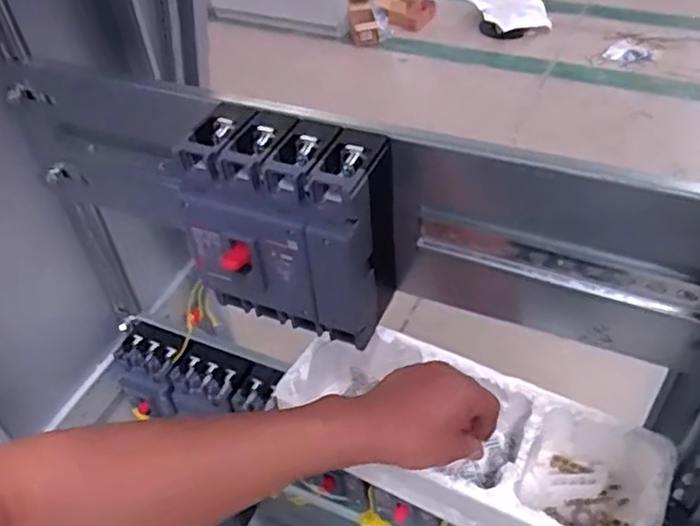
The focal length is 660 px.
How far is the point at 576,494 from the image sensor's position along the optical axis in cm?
60.1

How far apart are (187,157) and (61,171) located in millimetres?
255

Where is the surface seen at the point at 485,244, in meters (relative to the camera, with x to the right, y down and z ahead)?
(0.100, -0.014, 0.490)

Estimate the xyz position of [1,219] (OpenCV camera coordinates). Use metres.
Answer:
(-0.376, -0.047, 0.709)

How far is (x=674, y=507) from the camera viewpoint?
2.018 ft

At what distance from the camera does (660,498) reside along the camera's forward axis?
1.739ft

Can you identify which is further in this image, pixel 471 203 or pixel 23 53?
pixel 23 53

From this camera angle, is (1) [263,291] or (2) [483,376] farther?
(2) [483,376]

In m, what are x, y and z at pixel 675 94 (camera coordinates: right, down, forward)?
(1.223, -0.631, 2.495)

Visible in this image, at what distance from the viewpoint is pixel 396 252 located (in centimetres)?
53.2

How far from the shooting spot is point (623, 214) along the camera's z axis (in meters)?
0.432

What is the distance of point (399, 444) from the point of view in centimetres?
48.0

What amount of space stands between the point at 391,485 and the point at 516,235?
0.284m

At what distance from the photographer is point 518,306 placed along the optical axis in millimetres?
523

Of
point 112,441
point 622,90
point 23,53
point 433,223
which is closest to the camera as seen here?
point 112,441

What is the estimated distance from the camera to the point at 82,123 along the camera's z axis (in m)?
0.596

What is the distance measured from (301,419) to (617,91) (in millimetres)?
2550

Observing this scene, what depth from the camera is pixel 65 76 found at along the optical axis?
0.566m

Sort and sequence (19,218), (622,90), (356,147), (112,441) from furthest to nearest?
(622,90), (19,218), (356,147), (112,441)

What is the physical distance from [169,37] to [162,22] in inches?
1.16

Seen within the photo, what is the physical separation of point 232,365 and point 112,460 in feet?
1.155

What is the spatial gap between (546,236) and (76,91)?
1.348 ft

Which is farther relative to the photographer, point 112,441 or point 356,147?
point 356,147
